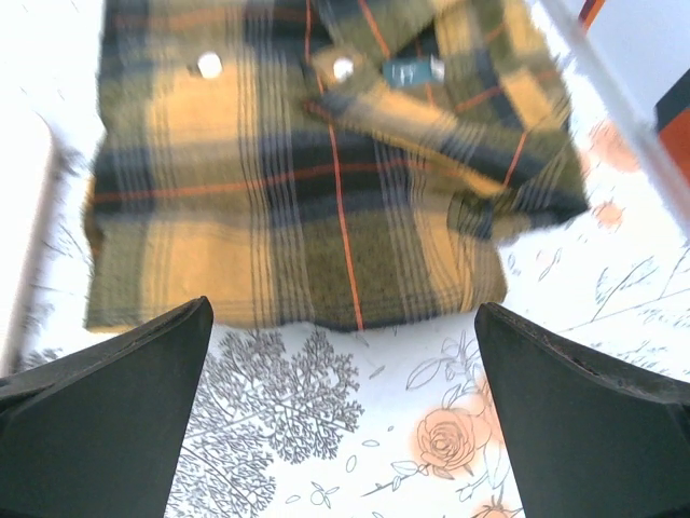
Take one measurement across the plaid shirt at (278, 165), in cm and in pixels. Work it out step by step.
Physical span ≈ 25.7 cm
Edge pixels: (96, 165), (578, 165)
Span in pixels = 578 − 96 = 482 px
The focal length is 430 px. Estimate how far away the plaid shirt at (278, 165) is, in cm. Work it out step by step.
Depth = focal length × physical span ÷ span in pixels = 430 × 25.7 ÷ 482 = 22.9 cm
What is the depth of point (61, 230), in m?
0.234
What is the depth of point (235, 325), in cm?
18.2
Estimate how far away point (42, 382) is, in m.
0.076
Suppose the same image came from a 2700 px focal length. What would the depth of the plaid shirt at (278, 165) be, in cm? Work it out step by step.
Depth = focal length × physical span ÷ span in pixels = 2700 × 25.7 ÷ 482 = 144.0 cm
